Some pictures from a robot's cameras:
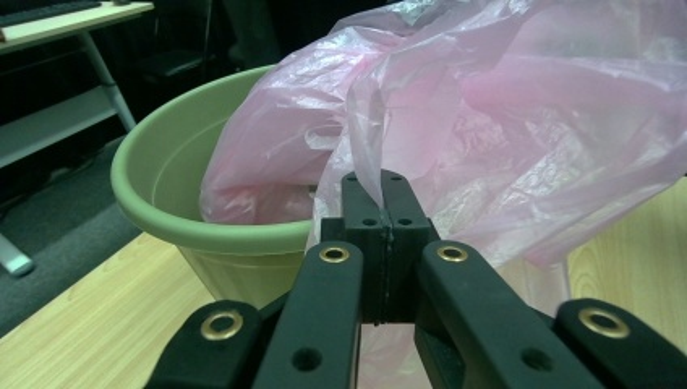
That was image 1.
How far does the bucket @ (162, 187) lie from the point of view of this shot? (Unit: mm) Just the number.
236

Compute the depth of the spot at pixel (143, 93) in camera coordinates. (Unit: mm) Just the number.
2038

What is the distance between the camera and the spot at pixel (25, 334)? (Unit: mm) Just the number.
345

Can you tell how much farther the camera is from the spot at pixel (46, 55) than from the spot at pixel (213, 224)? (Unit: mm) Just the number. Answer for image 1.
1448

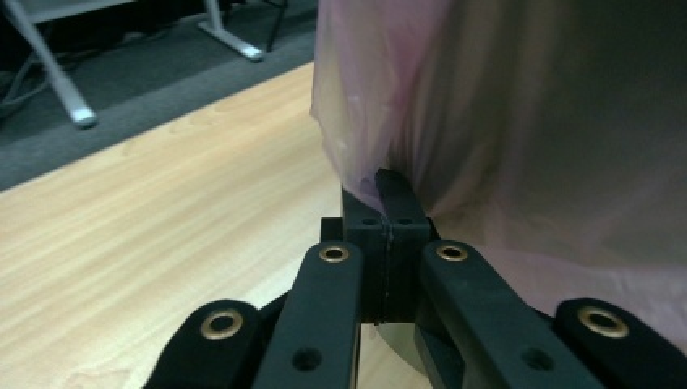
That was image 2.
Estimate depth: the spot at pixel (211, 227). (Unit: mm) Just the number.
243

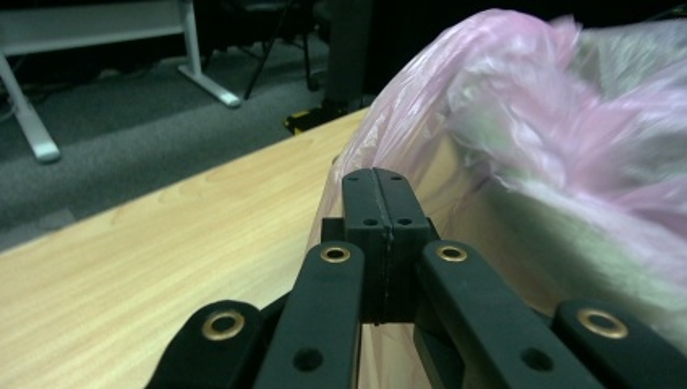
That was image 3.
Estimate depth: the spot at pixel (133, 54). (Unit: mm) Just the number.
1816

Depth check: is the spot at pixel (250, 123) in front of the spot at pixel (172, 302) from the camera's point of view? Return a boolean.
false

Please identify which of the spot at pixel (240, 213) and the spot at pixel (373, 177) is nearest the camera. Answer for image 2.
spot at pixel (373, 177)

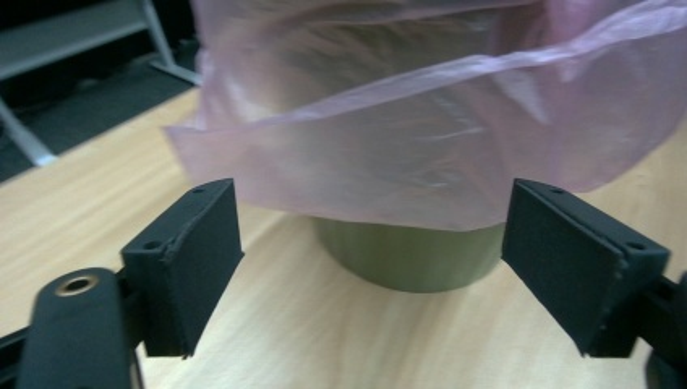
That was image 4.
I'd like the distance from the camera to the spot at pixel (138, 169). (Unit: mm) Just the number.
341

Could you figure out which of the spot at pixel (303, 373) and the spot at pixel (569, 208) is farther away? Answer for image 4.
spot at pixel (303, 373)

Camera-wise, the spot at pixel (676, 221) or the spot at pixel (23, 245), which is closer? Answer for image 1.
spot at pixel (676, 221)

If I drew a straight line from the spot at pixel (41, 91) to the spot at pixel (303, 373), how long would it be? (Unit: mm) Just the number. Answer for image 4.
2166

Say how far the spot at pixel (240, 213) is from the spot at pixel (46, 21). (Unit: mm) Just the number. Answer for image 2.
1872

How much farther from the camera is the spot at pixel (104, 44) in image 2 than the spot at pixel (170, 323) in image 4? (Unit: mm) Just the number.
1640

